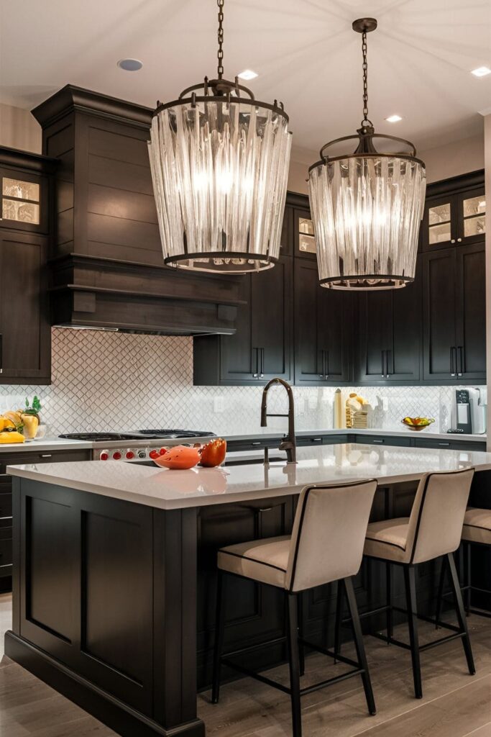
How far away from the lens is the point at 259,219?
234 centimetres

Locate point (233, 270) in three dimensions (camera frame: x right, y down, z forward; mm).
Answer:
(-43, -367, 2668)

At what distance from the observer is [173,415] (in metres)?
5.94

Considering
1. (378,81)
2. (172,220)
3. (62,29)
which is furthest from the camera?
(378,81)

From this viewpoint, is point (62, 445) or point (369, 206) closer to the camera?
point (369, 206)

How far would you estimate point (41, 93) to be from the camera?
197 inches

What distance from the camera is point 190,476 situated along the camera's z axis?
9.69 feet

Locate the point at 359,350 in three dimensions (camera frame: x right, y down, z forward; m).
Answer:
(1.08, -0.17, 6.73)

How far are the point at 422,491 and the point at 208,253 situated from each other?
53.5 inches

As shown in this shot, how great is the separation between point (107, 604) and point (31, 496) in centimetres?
74

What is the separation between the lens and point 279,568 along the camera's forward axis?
260 cm

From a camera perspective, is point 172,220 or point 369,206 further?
point 369,206

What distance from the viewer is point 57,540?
9.95ft

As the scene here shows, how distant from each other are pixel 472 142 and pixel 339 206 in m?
3.72

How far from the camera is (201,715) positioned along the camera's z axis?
272cm

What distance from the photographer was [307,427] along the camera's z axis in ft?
22.1

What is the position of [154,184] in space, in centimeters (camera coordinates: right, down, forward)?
(-31, -63, 243)

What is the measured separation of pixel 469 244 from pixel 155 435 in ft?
9.68

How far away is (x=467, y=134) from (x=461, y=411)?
7.58 ft

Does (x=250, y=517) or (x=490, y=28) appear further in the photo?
(x=490, y=28)

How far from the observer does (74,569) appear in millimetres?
2898

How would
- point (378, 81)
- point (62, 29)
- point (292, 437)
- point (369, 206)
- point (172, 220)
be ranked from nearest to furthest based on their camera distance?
1. point (172, 220)
2. point (369, 206)
3. point (292, 437)
4. point (62, 29)
5. point (378, 81)

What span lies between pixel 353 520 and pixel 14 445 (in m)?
2.59
